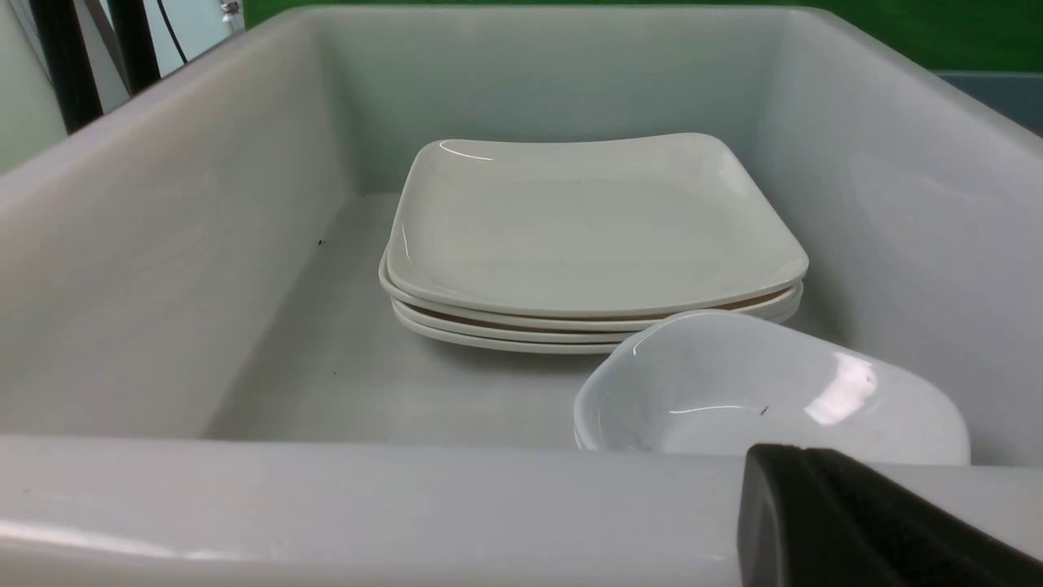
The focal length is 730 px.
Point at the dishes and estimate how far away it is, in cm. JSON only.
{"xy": [759, 390], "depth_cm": 30.4}
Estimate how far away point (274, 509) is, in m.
0.13
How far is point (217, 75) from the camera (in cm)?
39.0
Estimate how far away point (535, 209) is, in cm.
49.2
